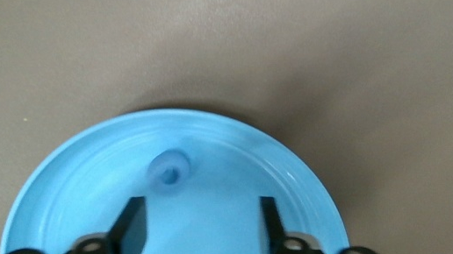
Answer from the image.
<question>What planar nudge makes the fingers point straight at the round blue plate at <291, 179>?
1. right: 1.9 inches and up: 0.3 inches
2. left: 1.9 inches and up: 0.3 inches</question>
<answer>1</answer>
